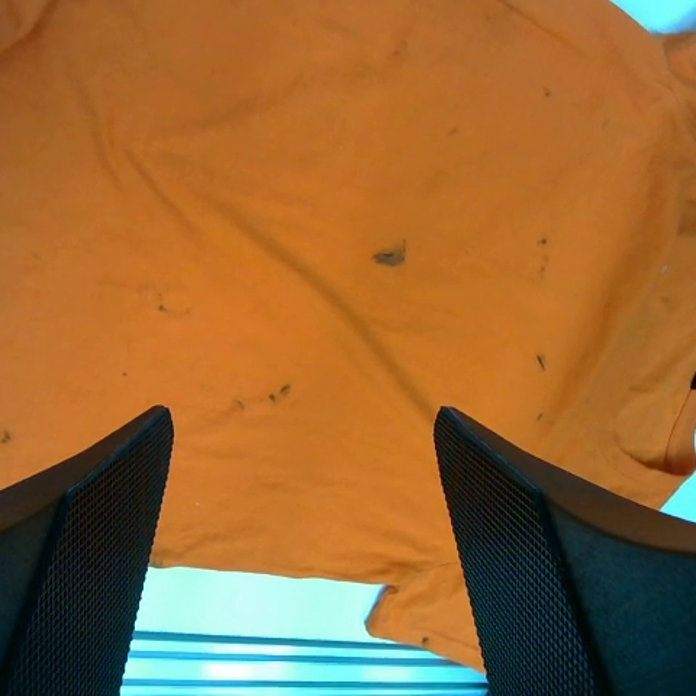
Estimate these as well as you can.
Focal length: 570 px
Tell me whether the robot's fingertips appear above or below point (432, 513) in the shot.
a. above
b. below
a

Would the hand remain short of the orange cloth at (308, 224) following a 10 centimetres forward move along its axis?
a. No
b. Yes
b

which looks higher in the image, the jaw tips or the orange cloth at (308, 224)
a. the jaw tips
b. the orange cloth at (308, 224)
b

